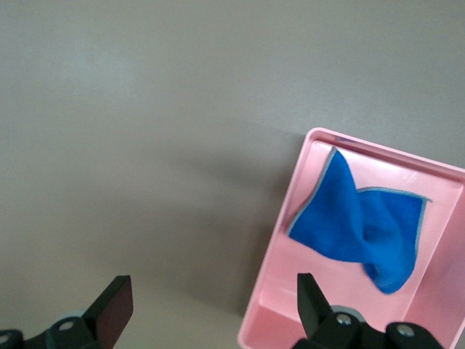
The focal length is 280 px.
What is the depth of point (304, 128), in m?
0.44
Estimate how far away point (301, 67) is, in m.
0.43
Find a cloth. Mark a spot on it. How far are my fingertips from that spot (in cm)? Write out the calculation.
Where the fingertips would meet: pixel (215, 278), depth ≈ 16.4 cm
Cloth: pixel (360, 222), depth ≈ 38.1 cm
Forward = object depth − fingertip depth = 38.1 − 16.4 = 21.7 cm
Right of the fingertips ≈ 18.3 cm
Down from the fingertips ≈ 0.3 cm
Total distance = √(forward² + right² + down²) = √(21.7² + 18.3² + 0.3²) = 28.4 cm
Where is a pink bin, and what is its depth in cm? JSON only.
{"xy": [268, 291], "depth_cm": 48.5}
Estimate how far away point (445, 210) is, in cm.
40.8
